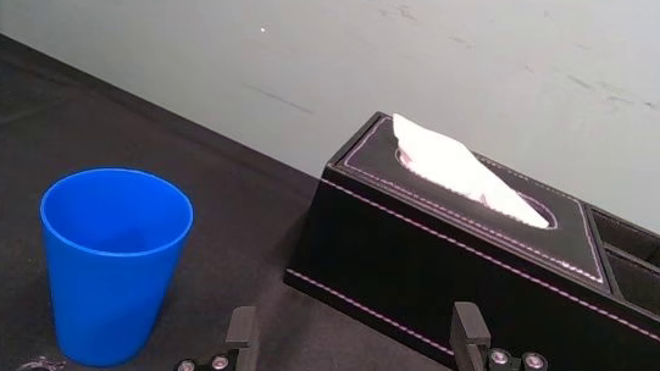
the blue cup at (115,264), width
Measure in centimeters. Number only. 5.3
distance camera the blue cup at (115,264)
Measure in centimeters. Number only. 19.0
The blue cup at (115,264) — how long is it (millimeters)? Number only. 95
